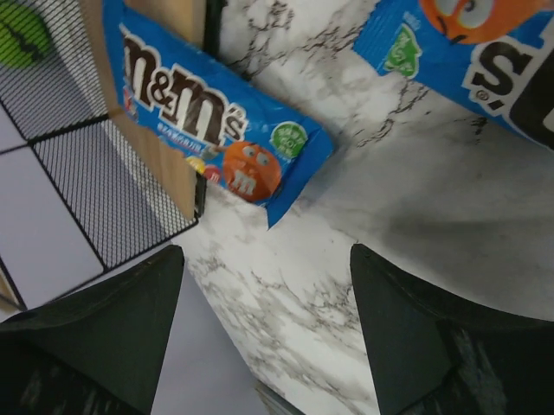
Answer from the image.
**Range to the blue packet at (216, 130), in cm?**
about 16.0cm

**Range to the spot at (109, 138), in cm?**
about 50.0cm

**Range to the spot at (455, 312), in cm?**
about 7.4cm

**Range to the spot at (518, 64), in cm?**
about 6.6cm

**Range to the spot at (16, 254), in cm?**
about 45.1cm

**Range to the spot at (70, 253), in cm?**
about 47.9cm

